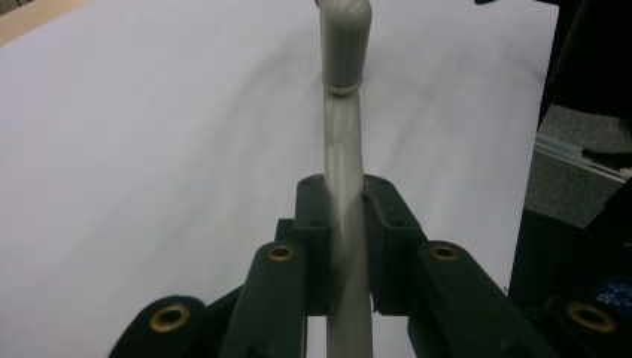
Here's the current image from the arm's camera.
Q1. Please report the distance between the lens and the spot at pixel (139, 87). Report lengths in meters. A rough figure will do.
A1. About 0.30 m

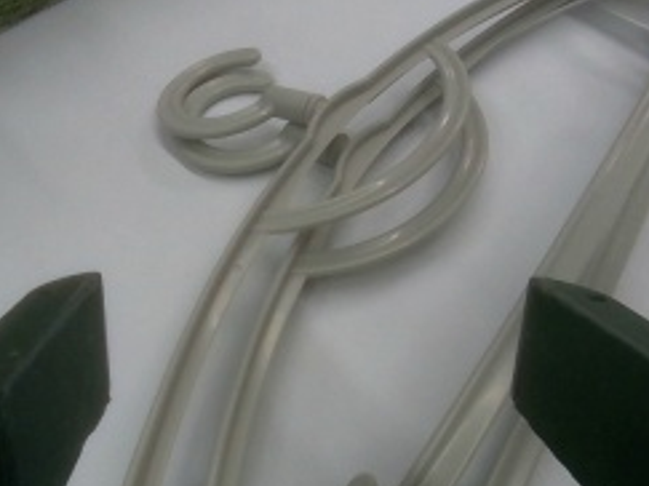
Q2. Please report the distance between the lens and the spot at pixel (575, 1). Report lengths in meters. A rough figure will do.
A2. About 0.30 m

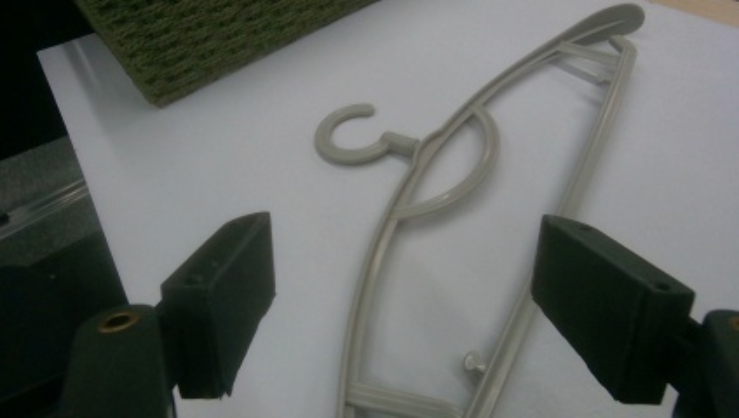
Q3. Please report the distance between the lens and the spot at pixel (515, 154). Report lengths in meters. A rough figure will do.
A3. About 0.26 m

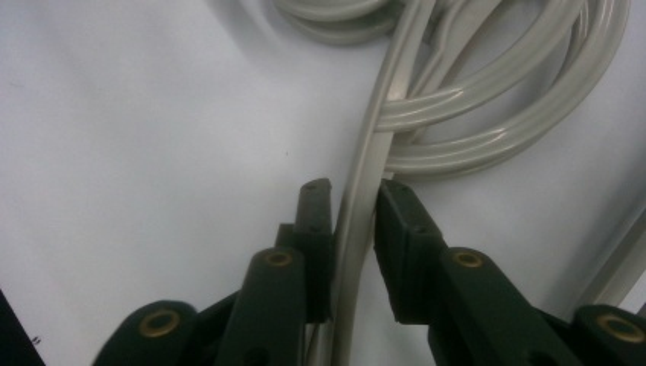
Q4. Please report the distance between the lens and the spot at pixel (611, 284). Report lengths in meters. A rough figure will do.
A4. About 0.10 m

